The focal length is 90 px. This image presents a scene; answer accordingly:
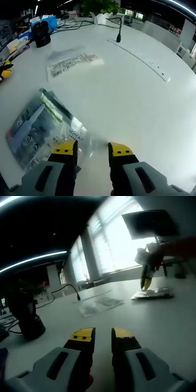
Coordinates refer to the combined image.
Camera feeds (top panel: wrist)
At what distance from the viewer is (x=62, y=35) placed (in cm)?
37.3

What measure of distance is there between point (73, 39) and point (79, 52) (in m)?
0.158

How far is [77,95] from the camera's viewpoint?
0.165 meters

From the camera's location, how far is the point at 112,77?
0.637 ft

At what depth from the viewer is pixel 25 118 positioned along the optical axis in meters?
0.120

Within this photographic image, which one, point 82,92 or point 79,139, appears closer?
point 79,139

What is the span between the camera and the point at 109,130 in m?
0.133

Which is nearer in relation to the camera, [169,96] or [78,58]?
[169,96]

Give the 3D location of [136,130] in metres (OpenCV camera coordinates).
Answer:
(0.067, 0.055, 0.133)

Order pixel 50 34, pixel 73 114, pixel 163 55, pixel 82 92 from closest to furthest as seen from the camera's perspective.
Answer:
pixel 73 114 < pixel 82 92 < pixel 163 55 < pixel 50 34

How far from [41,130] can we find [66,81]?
4.53 inches

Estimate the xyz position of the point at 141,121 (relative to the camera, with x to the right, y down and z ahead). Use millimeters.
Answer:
(81, 43, 141)

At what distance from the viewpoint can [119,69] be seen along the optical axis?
8.27 inches

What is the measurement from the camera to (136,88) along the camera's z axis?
0.596 feet

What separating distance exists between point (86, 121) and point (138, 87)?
13.5 cm

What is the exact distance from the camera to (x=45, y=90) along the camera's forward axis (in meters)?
0.156

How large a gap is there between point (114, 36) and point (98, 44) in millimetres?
166
